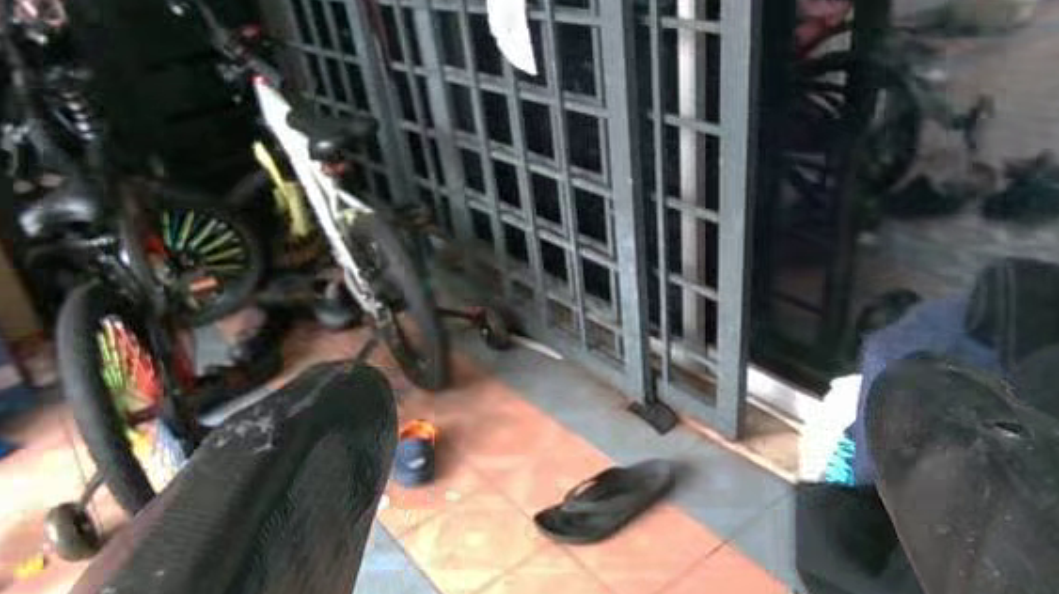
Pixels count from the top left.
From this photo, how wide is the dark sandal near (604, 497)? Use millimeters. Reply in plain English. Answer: Edge to edge, the dark sandal near (604, 497) spans 94 millimeters.
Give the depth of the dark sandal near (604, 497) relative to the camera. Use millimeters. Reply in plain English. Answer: In this image, the depth of the dark sandal near (604, 497) is roughly 1214 millimeters.
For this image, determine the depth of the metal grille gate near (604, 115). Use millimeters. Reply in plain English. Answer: The camera sees the metal grille gate near (604, 115) at a depth of 1197 millimeters.
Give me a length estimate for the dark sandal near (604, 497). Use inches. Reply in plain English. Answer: The real-world length of the dark sandal near (604, 497) comes to approximately 9.2 inches.
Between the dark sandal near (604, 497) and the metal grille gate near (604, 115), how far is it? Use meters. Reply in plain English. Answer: The direct distance between the metal grille gate near (604, 115) and the dark sandal near (604, 497) works out to 0.597 meters.
